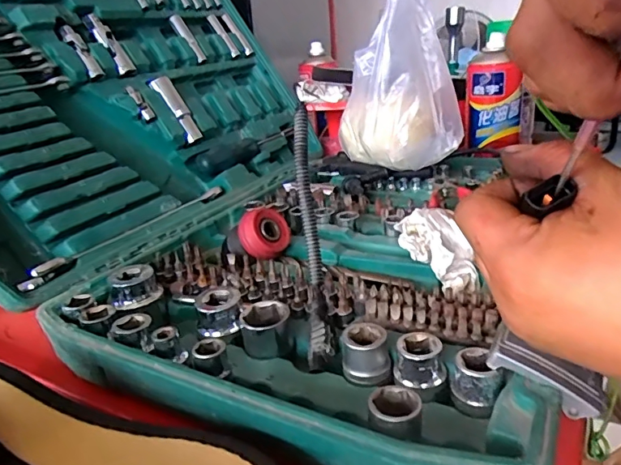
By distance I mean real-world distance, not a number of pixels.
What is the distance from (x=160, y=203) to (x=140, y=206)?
0.068 ft

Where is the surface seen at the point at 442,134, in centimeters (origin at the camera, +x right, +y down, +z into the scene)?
(13.2, -9.8, 47.8)

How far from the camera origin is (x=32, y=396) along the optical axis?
0.774 feet

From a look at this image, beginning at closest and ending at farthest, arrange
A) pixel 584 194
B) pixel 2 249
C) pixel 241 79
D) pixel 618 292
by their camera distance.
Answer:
pixel 618 292 → pixel 584 194 → pixel 2 249 → pixel 241 79

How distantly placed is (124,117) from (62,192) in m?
0.113

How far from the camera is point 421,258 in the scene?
0.355m

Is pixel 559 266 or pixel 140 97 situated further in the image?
pixel 140 97

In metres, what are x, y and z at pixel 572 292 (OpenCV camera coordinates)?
(0.096, 0.022, 0.175)

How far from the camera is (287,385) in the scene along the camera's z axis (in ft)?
0.878

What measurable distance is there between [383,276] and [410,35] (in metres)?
0.245

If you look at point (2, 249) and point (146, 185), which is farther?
point (146, 185)

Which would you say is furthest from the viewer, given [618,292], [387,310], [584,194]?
[387,310]

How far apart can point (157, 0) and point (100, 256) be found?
1.147 ft

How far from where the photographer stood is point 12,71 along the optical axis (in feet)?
1.347

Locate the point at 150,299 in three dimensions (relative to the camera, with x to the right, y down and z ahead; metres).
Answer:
(-0.118, 0.049, 0.353)

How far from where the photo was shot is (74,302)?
0.331 metres

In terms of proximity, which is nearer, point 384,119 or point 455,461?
point 455,461

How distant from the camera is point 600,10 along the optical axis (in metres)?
0.136

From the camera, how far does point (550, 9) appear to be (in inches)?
5.93

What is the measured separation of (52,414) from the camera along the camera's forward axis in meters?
0.235

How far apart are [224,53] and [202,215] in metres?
0.268

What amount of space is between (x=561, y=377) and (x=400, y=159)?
307 millimetres

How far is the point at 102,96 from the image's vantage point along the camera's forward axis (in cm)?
46.6
